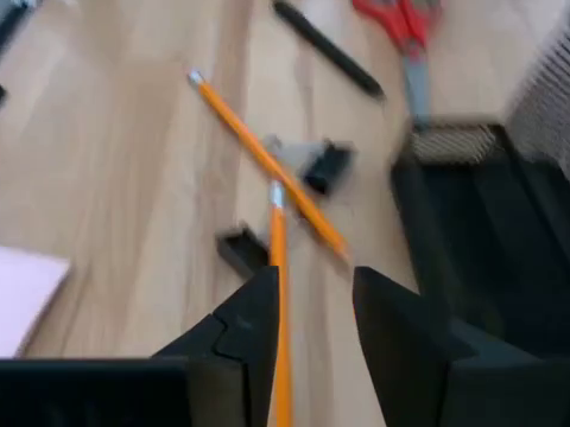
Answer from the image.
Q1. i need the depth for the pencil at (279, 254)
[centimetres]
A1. about 18 centimetres

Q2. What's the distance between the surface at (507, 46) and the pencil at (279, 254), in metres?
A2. about 0.27 metres

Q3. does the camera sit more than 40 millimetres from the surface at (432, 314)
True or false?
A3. true

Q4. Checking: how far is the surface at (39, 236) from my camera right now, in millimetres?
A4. about 196 millimetres

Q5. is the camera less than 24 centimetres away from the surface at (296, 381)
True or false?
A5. true

